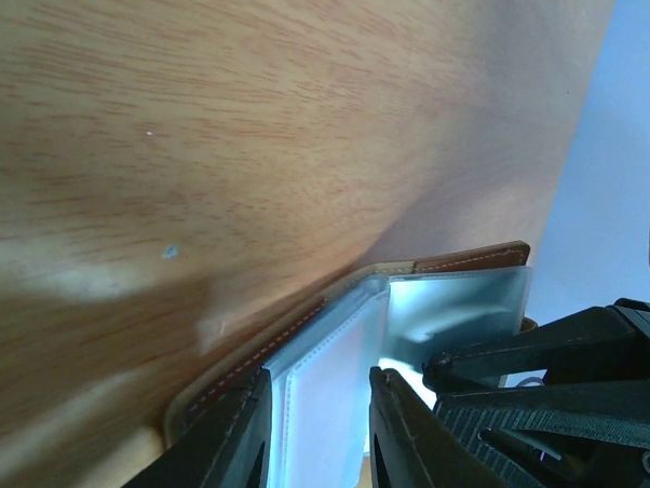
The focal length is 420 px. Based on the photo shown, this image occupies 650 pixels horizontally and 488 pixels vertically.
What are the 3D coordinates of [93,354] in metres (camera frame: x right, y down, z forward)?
(-0.040, 0.019, 0.072)

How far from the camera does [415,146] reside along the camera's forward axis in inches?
6.22

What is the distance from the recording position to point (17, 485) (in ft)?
0.223

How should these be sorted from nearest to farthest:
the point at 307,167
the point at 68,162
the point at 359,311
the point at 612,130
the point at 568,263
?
1. the point at 68,162
2. the point at 307,167
3. the point at 359,311
4. the point at 612,130
5. the point at 568,263

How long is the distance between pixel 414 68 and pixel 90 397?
129 millimetres

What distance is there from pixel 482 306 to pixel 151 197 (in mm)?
133

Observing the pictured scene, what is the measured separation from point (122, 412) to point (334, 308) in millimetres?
64

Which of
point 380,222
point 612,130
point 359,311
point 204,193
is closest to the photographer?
point 204,193

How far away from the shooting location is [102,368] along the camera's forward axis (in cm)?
7.4

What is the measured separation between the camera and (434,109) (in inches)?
6.40

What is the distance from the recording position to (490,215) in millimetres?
296

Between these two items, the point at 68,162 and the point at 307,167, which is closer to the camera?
the point at 68,162

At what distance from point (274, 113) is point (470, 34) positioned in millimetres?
119

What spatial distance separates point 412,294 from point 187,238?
9.4 cm

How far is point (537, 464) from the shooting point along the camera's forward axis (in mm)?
149

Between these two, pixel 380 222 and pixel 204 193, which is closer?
pixel 204 193

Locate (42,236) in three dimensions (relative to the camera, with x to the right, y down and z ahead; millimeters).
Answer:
(-41, -1, 60)

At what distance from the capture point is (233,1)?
7.5cm

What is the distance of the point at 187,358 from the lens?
0.092 m

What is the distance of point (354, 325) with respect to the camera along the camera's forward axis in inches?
5.02

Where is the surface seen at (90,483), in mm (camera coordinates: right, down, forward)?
(-45, 46, 80)

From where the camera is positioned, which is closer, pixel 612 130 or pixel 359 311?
pixel 359 311

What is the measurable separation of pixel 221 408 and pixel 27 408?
0.099ft
